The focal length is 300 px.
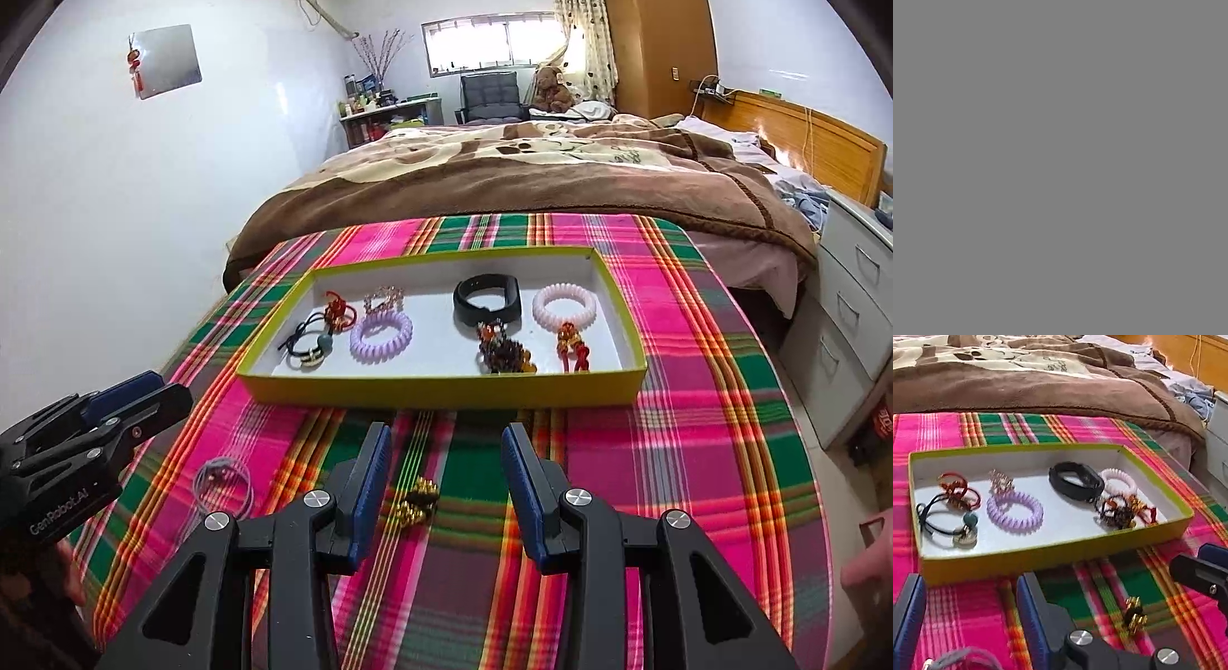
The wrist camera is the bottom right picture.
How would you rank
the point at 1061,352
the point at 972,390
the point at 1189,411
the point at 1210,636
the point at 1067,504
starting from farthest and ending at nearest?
1. the point at 1061,352
2. the point at 1189,411
3. the point at 972,390
4. the point at 1067,504
5. the point at 1210,636

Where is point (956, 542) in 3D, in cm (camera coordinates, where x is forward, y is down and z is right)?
(23.6, 3.4, -8.6)

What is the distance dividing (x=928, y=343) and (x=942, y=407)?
0.745 metres

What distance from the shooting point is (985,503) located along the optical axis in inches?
11.33

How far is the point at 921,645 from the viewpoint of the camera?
16.1cm

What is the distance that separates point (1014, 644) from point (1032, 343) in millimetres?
1477

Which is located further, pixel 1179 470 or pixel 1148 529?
pixel 1179 470

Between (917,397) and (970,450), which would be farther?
(917,397)

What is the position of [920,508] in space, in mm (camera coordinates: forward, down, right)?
(258, 6, -131)

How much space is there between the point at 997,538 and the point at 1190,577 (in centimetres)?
16.2

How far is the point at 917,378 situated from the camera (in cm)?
71.8

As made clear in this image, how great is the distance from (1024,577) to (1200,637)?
0.658ft

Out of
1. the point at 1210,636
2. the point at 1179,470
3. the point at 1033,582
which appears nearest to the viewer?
the point at 1033,582

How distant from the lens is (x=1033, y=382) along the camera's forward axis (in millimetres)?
886

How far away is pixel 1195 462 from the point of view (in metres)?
1.176

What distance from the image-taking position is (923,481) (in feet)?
0.950

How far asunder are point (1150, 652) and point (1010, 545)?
0.149 metres

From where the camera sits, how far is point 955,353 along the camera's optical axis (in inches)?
38.95

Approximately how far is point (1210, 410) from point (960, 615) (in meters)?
1.334

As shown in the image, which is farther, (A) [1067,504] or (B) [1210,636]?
(A) [1067,504]

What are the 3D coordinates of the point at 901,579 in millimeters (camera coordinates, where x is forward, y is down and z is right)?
(194, 60, -117)

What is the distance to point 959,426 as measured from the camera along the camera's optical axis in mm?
411

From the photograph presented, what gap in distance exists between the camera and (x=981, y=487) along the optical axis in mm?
306
